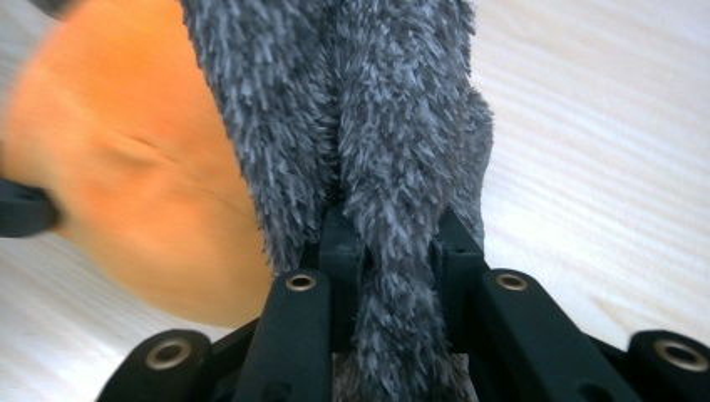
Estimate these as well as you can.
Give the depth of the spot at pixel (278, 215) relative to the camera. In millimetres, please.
88 mm.
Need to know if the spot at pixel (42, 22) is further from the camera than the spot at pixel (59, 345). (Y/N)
Y.
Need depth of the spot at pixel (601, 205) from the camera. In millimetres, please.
209 mm.
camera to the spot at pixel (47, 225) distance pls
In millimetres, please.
120 mm.
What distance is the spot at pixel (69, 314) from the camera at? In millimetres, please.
169 mm.
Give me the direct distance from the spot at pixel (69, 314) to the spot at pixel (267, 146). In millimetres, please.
156 mm.
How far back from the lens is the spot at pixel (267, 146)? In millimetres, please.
85 mm.
